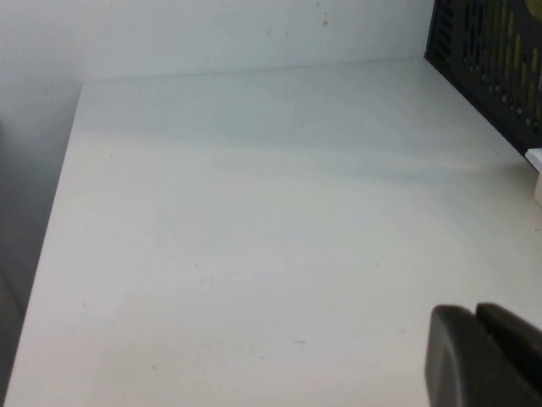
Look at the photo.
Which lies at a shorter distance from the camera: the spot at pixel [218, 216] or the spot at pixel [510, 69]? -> The spot at pixel [218, 216].
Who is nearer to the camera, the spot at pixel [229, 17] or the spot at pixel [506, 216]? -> The spot at pixel [506, 216].
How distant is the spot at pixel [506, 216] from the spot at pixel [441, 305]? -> 11.3 cm.
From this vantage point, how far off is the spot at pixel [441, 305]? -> 31.7 cm.
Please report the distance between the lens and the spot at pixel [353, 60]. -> 59.3 cm.
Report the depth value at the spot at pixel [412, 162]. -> 44.0 cm.
